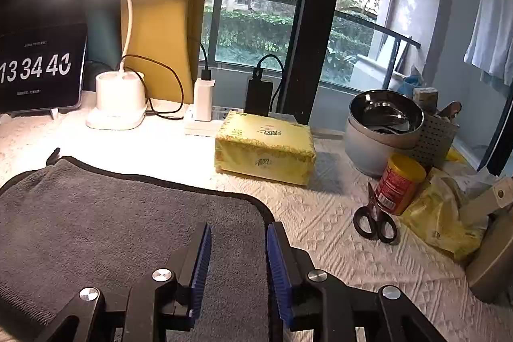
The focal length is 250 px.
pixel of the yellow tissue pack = (266, 150)
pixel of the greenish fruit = Not in view
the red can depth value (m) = 0.255
